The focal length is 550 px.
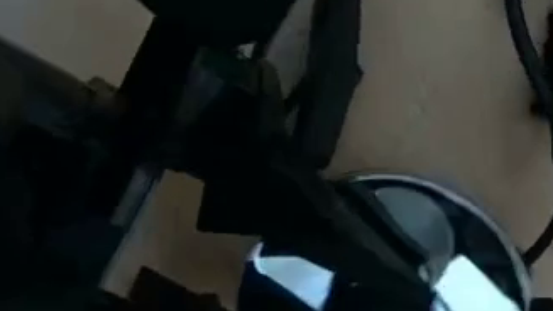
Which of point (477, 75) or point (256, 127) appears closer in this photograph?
point (256, 127)

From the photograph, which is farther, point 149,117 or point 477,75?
point 477,75

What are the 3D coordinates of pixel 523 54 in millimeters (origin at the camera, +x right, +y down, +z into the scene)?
(86, -35, 187)

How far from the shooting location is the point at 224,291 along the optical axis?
20.4cm

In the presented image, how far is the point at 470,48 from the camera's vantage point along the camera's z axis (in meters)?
0.195

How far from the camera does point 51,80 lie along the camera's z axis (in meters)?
0.111

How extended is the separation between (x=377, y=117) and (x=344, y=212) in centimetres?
6.9

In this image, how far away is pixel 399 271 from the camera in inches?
5.59

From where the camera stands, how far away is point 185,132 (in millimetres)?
115

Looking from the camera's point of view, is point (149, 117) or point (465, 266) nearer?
point (149, 117)

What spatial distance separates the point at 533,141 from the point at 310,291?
0.322 ft

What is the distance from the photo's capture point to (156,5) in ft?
0.321

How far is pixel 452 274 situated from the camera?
6.69 inches

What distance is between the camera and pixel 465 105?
194mm

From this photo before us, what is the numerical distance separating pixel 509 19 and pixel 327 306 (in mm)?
119

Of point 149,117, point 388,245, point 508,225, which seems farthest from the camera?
point 508,225

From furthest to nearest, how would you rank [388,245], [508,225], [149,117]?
[508,225], [388,245], [149,117]

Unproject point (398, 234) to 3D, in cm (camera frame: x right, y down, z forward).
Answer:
(3.6, 2.3, 15.8)

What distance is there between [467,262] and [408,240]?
0.028m

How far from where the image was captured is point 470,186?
0.626ft

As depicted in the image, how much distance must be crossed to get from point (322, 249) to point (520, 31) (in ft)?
0.374

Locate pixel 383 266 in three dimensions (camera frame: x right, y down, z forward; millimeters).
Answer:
(28, 28, 137)

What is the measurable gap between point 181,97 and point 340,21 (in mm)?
86
